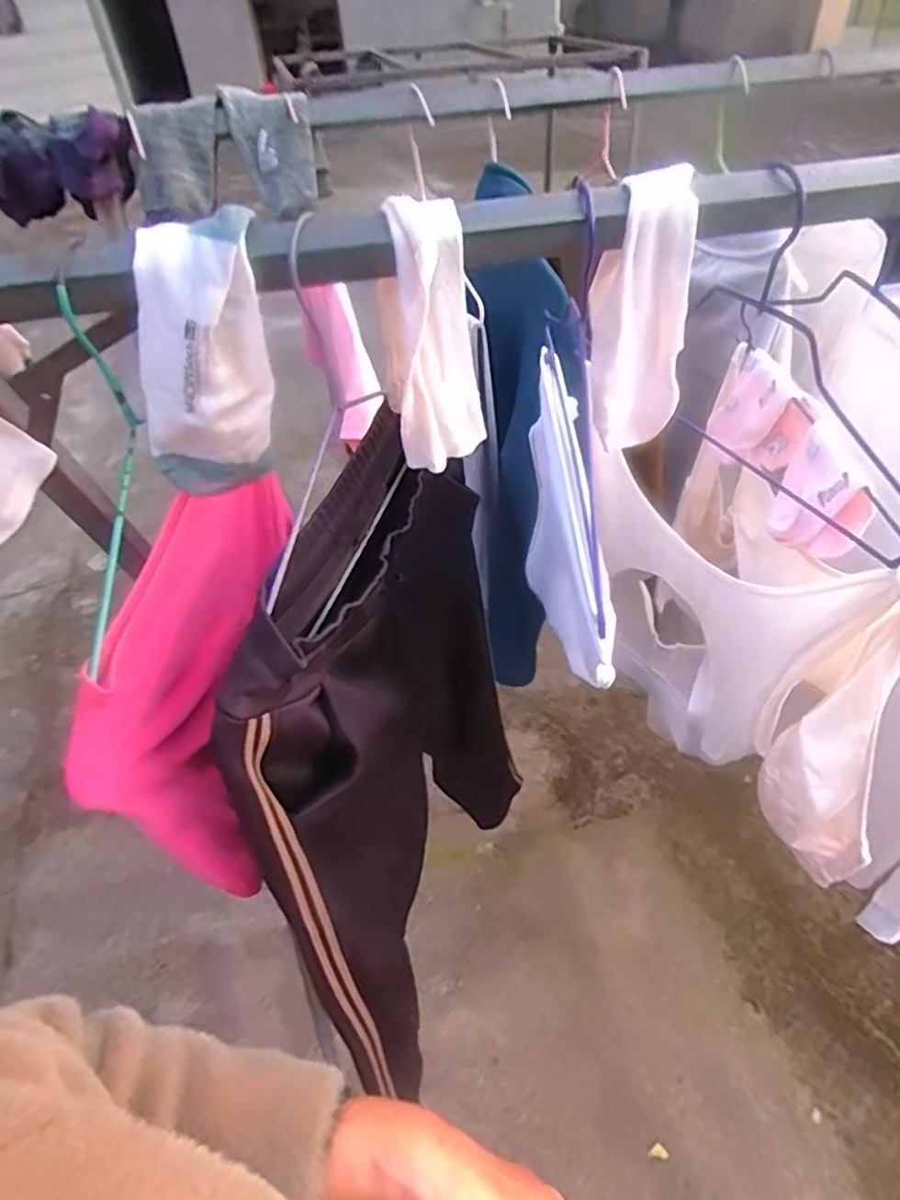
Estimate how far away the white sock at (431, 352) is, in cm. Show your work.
Edge pixels: (408, 196), (439, 474)
True span: about 17.3 cm
Apparent span = sqrt((439 - 408)^2 + (474 - 196)^2) = 280 px
Focal length: about 660 px
Depth = focal length * true span / apparent span = 660 * 17.3 / 280 = 40.8 cm
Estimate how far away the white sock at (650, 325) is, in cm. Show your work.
Edge pixels: (653, 170), (622, 451)
True span: about 18.7 cm
Apparent span = sqrt((653 - 622)^2 + (451 - 170)^2) = 283 px
Depth = focal length * true span / apparent span = 660 * 18.7 / 283 = 43.6 cm
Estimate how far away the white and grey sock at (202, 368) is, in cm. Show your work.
Edge pixels: (186, 222), (221, 492)
True span: about 16.3 cm
Apparent span = sqrt((221 - 186)^2 + (492 - 222)^2) = 272 px
Depth = focal length * true span / apparent span = 660 * 16.3 / 272 = 39.6 cm
